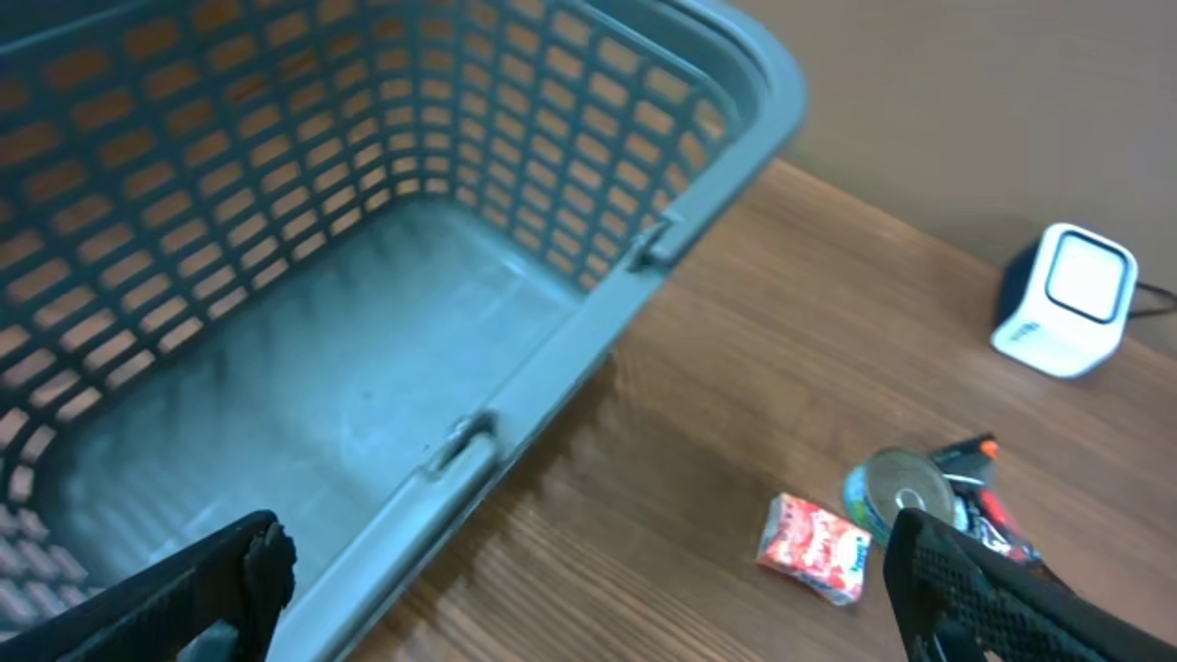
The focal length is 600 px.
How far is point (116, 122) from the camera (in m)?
0.300
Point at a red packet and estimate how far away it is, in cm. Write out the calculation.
Pixel: (815, 548)
Edge pixels: (801, 579), (833, 515)
Span in pixels = √((833 - 801)² + (579 - 515)²) = 72 px
Real span ≈ 5.2 cm
Distance from the camera = focal length × real span / span in pixels = 600 × 5.2 / 72 = 43.3 cm
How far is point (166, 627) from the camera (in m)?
0.069
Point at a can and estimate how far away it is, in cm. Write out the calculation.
Pixel: (896, 480)
Edge pixels: (849, 509), (943, 477)
Span in pixels = √((943 - 849)² + (509 - 477)²) = 99 px
Real span ≈ 8.0 cm
Distance from the camera = focal length × real span / span in pixels = 600 × 8.0 / 99 = 48.5 cm
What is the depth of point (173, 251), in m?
0.366
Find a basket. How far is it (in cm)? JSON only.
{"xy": [357, 201], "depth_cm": 47.4}
